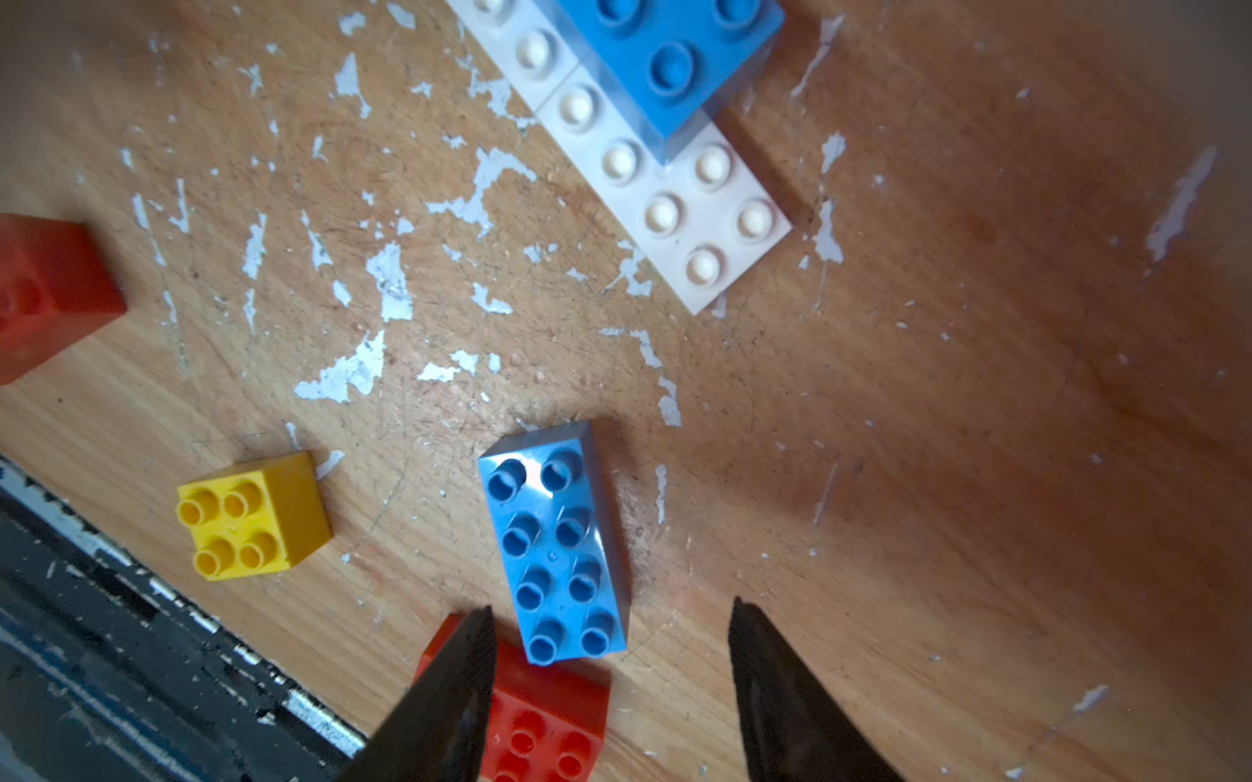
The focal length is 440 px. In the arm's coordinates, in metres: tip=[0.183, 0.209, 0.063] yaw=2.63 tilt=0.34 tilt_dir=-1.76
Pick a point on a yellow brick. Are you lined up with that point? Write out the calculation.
Yellow brick: pixel (254, 514)
Going straight down, the gripper lands at: (634, 520)
Gap right in the image ≈ -0.121 m
Gap up in the image ≈ 0.003 m
Image right, in the arm's axes = (cos(yaw), sin(yaw)) = (cos(2.63), sin(2.63)) = (-0.872, 0.490)
Image up, in the arm's axes = (-sin(yaw), cos(yaw)) = (-0.490, -0.872)
Move = gap right · image right + gap up · image up = -0.121 · (-0.872, 0.490) + 0.003 · (-0.490, -0.872) = (0.104, -0.062) m
New position = tip + move = (0.183, 0.209) + (0.104, -0.062) = (0.287, 0.147) m
Length of the move = √(0.104² + (-0.062)²) = 0.121 m
Lined up (within 0.02 m)? 0.121 ≥ 0.02, so no
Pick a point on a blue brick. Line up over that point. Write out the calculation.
Blue brick: pixel (559, 547)
Going straight down, the gripper lands at: (634, 520)
Gap right in the image ≈ -0.021 m
Gap up in the image ≈ 0.001 m
Image right, in the arm's axes = (cos(yaw), sin(yaw)) = (cos(2.63), sin(2.63)) = (-0.872, 0.490)
Image up, in the arm's axes = (-sin(yaw), cos(yaw)) = (-0.490, -0.872)
Move = gap right · image right + gap up · image up = -0.021 · (-0.872, 0.490) + 0.001 · (-0.490, -0.872) = (0.018, -0.011) m
New position = tip + move = (0.183, 0.209) + (0.018, -0.011) = (0.201, 0.198) m
Length of the move = √(0.018² + (-0.011)²) = 0.021 m
Lined up to begin with (within 0.02 m)? 0.021 ≥ 0.02, so no
